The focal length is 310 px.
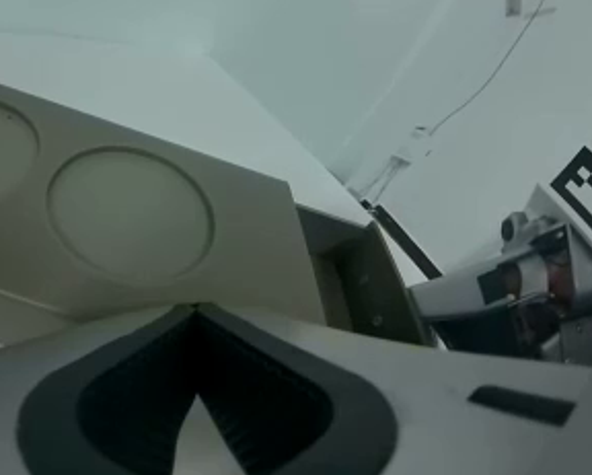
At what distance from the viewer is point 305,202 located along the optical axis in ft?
1.155

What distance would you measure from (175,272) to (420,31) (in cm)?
130.8

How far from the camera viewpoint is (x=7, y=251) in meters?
0.090

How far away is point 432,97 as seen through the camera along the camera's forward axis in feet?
4.822

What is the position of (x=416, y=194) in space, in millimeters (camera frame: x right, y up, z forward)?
(781, 253, 2056)

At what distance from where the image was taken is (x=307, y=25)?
0.604 metres

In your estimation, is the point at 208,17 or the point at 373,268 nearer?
the point at 373,268

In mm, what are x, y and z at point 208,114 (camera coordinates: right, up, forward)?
(-103, 151, 350)

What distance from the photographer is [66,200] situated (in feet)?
0.383

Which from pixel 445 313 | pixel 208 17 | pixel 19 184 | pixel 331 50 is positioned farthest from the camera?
pixel 331 50

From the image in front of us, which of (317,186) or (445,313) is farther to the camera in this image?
(317,186)

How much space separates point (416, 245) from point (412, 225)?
0.154m

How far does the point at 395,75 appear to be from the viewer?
1.191 m

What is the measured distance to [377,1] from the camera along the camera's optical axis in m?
0.702

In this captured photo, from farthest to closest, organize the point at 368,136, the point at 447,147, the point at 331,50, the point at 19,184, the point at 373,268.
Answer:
1. the point at 447,147
2. the point at 368,136
3. the point at 331,50
4. the point at 373,268
5. the point at 19,184

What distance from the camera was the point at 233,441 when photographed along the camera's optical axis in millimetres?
97

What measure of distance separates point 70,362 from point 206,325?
1.71 inches

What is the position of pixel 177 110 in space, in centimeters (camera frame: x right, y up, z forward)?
(-13.2, 14.5, 31.6)

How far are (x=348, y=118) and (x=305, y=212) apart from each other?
1.077 meters

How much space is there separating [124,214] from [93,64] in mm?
287

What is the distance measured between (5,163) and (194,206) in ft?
0.319

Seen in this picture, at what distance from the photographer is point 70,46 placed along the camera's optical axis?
26.8cm
